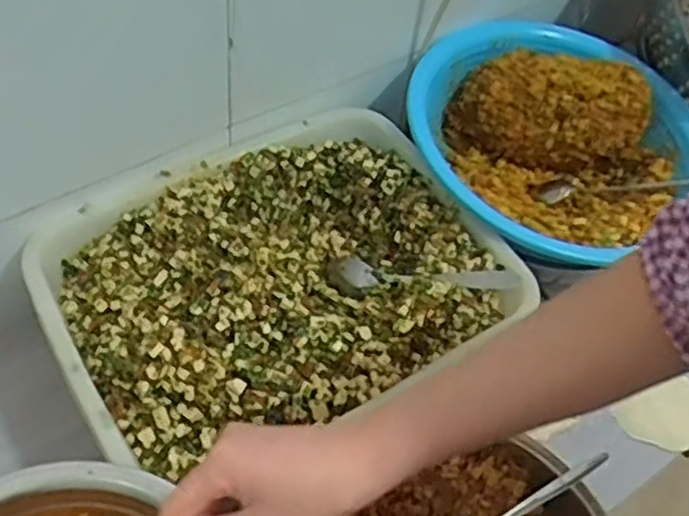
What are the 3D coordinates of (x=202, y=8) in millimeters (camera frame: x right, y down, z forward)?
(-119, -210, 611)

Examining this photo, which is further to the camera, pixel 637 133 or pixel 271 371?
pixel 637 133

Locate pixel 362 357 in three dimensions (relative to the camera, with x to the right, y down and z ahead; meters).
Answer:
(0.014, 0.081, 0.596)

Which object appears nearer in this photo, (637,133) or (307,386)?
(307,386)

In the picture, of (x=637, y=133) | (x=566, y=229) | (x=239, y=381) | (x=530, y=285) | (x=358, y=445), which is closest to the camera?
(x=358, y=445)

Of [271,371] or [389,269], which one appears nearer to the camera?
[271,371]

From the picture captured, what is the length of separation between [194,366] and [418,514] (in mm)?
234

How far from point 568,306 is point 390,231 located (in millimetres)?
298

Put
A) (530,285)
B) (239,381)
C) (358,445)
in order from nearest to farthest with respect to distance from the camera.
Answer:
(358,445) < (239,381) < (530,285)

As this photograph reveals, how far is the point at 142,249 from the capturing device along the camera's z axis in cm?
66.8

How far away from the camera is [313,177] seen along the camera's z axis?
774 millimetres

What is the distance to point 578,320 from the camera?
43.7 cm

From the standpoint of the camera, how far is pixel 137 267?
0.656 meters

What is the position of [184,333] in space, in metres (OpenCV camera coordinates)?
(-0.130, 0.061, 0.594)

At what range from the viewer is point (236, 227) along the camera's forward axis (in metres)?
0.698

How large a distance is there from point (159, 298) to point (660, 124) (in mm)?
602

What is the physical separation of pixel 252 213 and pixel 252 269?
0.092 m

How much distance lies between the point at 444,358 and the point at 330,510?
0.744ft

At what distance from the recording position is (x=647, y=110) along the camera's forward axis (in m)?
0.851

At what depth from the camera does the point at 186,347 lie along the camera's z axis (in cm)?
58.6

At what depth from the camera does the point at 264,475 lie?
40.8cm

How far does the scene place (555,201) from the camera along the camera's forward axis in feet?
2.727

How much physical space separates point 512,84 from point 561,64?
5.9 cm
